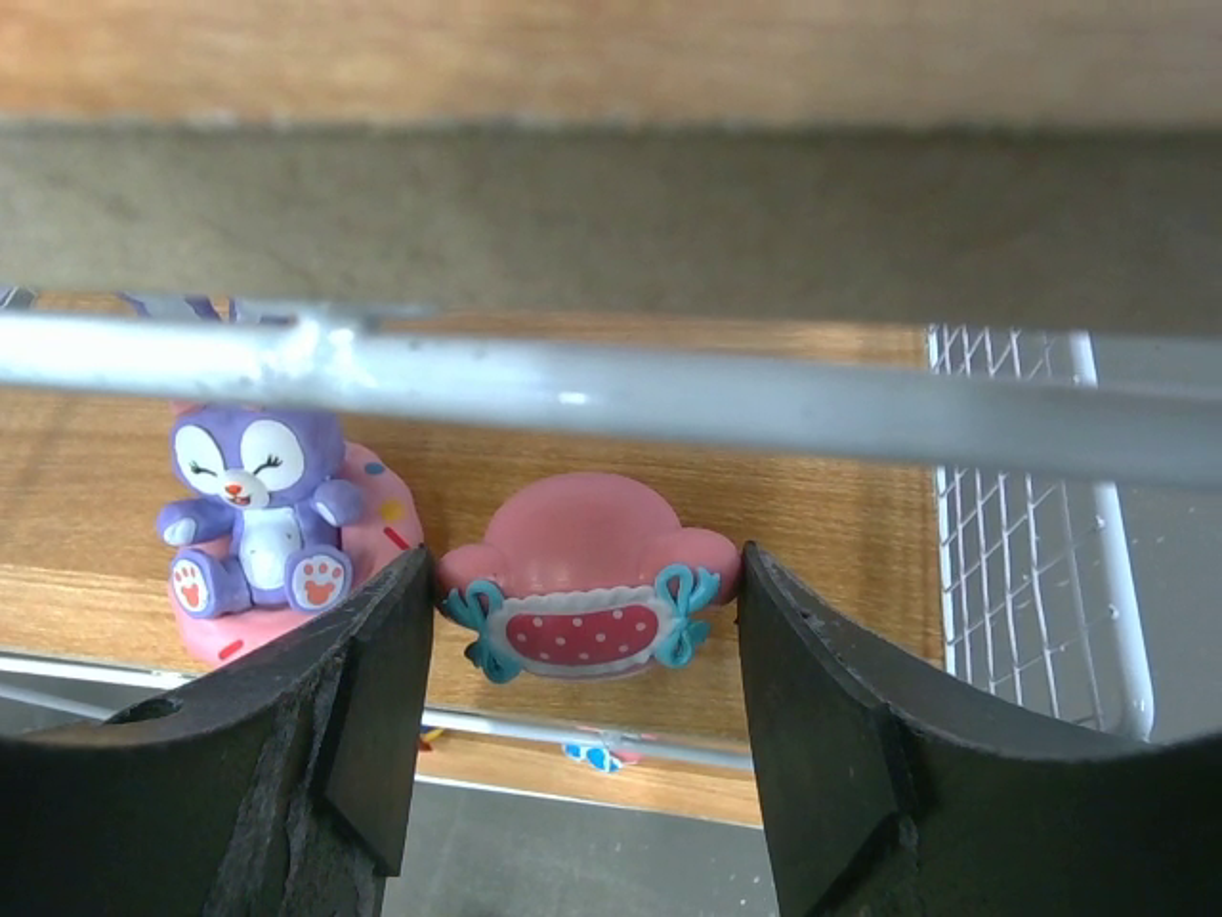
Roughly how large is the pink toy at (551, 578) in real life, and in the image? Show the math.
Physical size: about 5.4 cm
Edge pixels: (442, 586), (737, 565)
Size in pixels = sqrt((737 - 442)^2 + (586 - 565)^2) = 296 px
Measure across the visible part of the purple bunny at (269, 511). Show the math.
Physical size: about 4.5 cm
Edge pixels: (161, 511), (361, 511)
Size in pixels = 361 - 161 = 200 px
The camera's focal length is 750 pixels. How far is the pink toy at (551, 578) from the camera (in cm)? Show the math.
Distance from the camera = focal length * physical size / size in pixels = 750 * 5.4 / 296 = 13.7 cm
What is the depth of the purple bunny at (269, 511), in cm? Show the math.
Distance from the camera = focal length * physical size / size in pixels = 750 * 4.5 / 200 = 16.9 cm
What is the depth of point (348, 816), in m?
0.09
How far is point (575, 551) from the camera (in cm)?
13.7
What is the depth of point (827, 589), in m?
0.18
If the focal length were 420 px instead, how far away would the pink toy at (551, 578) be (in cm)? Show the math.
Distance from the camera = focal length * physical size / size in pixels = 420 * 5.4 / 296 = 7.7 cm
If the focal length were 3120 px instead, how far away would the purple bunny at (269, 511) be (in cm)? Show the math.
Distance from the camera = focal length * physical size / size in pixels = 3120 * 4.5 / 200 = 70.2 cm
